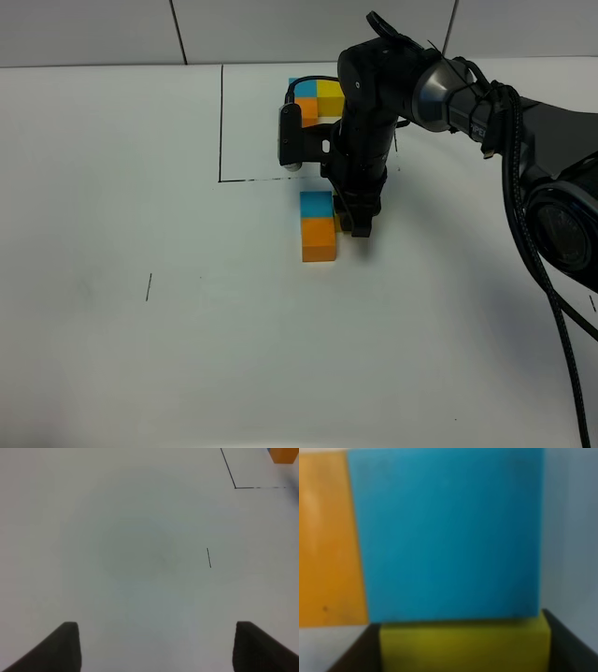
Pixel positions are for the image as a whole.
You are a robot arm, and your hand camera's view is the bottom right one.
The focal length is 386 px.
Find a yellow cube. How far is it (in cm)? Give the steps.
Location: (463, 654)
Endpoints: (380, 648), (549, 648)
Size in the image = 549 − 380 = 169 px
Real size ≈ 4.4 cm
Depth = focal length × real size ÷ size in the image = 386 × 4.4 ÷ 169 = 10.0 cm
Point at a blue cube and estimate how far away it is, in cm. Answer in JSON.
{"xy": [447, 527], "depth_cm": 8.7}
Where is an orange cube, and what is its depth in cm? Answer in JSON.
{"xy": [301, 540], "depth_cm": 9.4}
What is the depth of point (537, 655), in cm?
10.1
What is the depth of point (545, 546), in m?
0.141
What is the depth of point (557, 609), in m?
0.149
